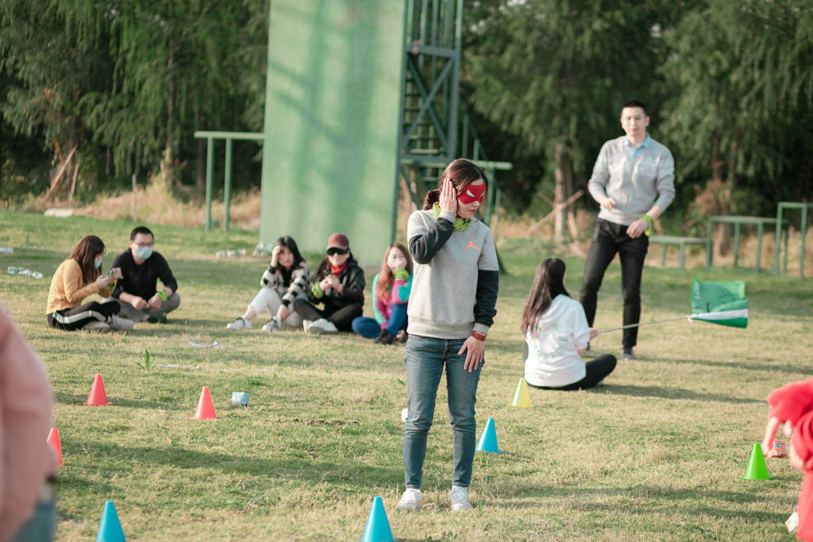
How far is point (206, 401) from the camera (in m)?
10.85
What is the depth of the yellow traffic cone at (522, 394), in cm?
1256.2
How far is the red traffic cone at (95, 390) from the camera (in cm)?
1108.6
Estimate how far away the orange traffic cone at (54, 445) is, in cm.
872.3
